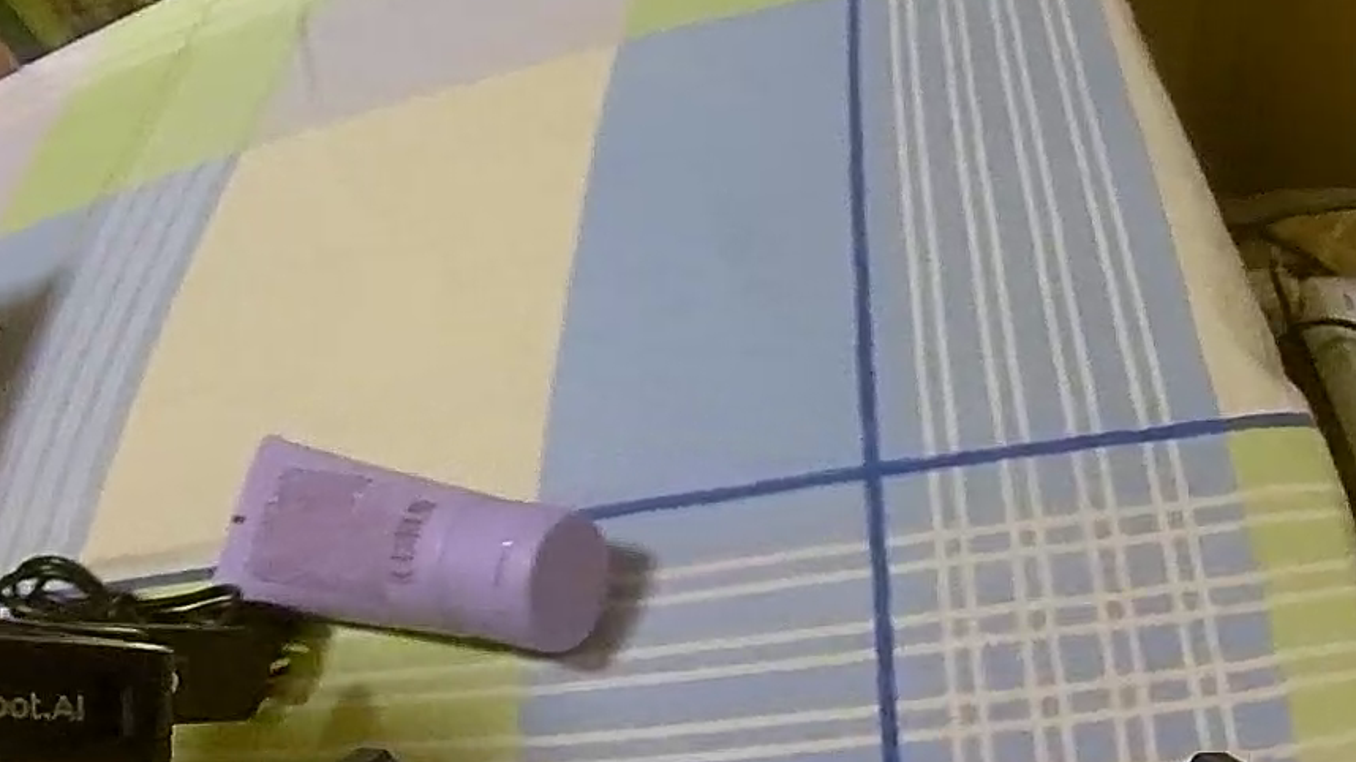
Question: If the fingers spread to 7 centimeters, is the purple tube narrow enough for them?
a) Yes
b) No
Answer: a

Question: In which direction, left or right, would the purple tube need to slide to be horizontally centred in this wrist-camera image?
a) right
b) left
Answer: a

